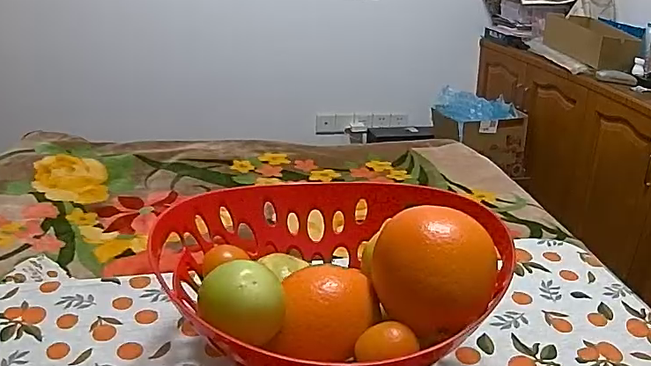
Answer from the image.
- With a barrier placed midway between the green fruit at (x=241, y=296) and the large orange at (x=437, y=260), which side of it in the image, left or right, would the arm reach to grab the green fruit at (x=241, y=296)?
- left
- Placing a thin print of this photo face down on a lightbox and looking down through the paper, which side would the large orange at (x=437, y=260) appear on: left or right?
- left
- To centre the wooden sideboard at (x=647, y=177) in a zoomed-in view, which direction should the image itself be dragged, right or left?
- left
